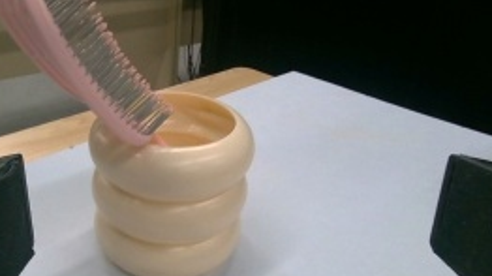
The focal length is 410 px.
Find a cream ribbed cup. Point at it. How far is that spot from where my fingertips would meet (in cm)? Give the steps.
Where the fingertips would meet: pixel (222, 188), depth ~ 11.4 cm
Cream ribbed cup: pixel (169, 188), depth ~ 22.3 cm
Forward = object depth - fingertip depth = 22.3 - 11.4 = 10.9 cm
Right of the fingertips ~ -1.9 cm
Down from the fingertips ~ 0.7 cm
Straight-line distance = sqrt(forward**2 + right**2 + down**2) = sqrt(10.9**2 + (-1.9)**2 + 0.7**2) = 11.1 cm
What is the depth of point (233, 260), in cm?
29.1
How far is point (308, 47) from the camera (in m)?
1.304
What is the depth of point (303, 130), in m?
0.471
